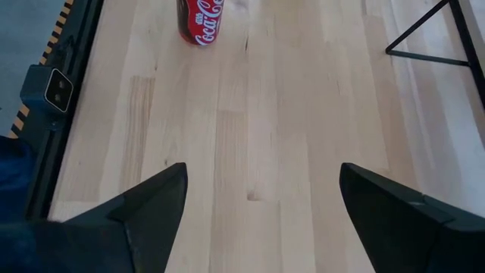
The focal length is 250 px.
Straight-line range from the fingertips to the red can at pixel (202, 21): thirty centimetres.
